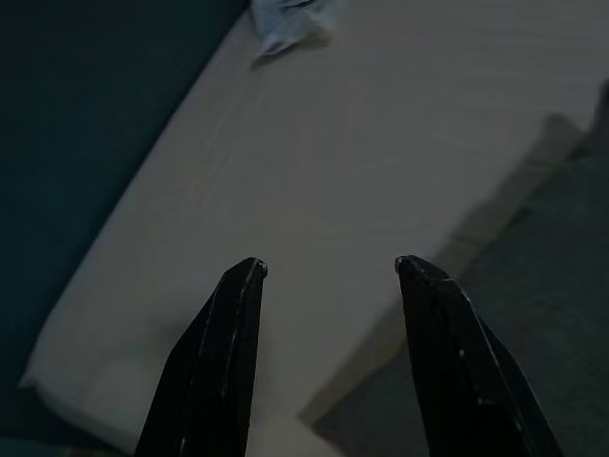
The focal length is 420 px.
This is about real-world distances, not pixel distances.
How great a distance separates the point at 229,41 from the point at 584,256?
0.657 m

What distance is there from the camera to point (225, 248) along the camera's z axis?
47.8cm

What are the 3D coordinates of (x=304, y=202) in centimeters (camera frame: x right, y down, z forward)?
(0.0, -3.0, 49.0)

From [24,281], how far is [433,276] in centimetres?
48.4

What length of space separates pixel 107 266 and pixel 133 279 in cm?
4.4

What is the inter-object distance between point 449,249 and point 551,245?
0.444 feet

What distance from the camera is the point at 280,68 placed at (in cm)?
65.3

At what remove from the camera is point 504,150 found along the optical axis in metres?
0.472

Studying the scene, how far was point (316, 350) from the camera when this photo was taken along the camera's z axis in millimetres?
383

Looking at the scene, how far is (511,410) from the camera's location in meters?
0.066

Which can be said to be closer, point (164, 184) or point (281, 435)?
point (281, 435)

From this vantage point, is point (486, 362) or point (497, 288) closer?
point (486, 362)

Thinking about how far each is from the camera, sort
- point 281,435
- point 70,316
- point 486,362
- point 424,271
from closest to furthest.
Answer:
point 486,362 < point 424,271 < point 281,435 < point 70,316

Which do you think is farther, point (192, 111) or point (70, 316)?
point (192, 111)

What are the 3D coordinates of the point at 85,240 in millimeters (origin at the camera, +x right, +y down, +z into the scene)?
(-275, 15, 520)

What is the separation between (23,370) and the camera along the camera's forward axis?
46.6cm

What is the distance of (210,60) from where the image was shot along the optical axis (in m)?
0.709

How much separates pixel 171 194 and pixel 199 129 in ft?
0.399

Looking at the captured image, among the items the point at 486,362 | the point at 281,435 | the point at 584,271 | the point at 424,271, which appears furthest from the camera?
the point at 281,435

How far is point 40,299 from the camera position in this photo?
18.54 inches

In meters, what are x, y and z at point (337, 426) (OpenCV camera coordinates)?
(0.023, 0.140, 0.294)

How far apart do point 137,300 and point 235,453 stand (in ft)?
1.388

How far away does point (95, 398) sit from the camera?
0.411 m
